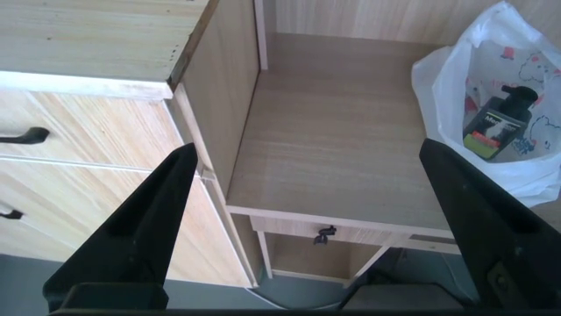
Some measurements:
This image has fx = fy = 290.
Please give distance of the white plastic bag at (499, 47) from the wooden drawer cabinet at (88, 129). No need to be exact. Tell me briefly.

Around 705 mm.

